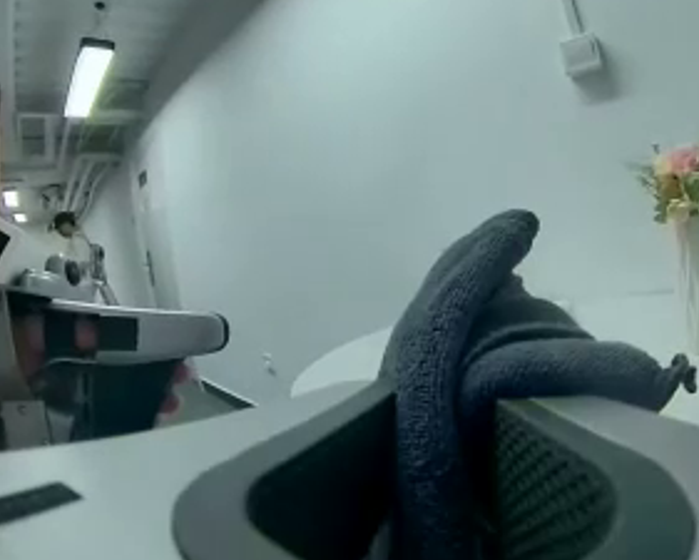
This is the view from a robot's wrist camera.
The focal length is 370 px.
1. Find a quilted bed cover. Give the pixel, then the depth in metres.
no quilted bed cover in this image
